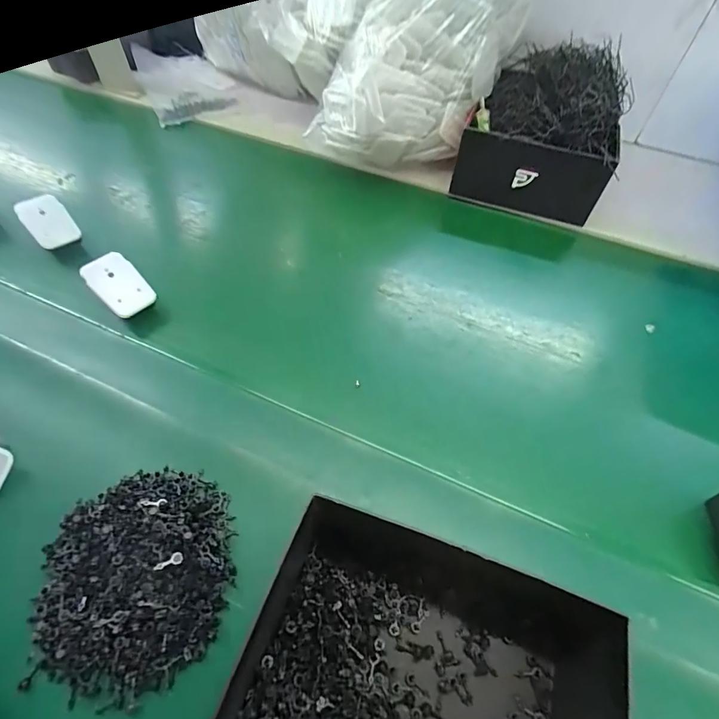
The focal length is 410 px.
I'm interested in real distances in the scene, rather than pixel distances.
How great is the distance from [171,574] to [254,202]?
2.107 ft

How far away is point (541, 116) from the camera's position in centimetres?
47.2

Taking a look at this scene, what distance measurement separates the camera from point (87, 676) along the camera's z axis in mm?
254

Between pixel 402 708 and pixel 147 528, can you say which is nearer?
pixel 402 708

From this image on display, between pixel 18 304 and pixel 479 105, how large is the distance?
554mm

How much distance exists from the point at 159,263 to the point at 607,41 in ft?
2.948

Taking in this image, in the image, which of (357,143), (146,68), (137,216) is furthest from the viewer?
(137,216)

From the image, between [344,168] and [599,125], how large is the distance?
1.010 feet

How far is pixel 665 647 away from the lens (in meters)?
0.289

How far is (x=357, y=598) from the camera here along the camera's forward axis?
27.6cm

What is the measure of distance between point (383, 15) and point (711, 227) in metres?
0.597

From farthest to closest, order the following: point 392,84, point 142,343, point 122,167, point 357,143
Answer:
point 122,167 → point 357,143 → point 392,84 → point 142,343

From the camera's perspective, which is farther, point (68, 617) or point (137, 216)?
point (137, 216)

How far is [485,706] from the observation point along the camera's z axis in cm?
25.4

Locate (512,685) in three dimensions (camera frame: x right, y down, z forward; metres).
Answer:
(0.097, 0.207, 0.259)

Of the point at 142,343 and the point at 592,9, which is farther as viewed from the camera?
the point at 592,9

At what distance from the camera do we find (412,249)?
66.0cm

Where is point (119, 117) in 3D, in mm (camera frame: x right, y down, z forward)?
(-371, -374, 632)

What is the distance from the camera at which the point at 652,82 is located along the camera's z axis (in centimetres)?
55.4

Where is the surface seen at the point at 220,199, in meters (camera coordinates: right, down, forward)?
(-0.257, -0.297, 0.757)

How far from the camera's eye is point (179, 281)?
0.986 meters

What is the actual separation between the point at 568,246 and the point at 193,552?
0.543 meters

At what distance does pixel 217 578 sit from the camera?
286 mm
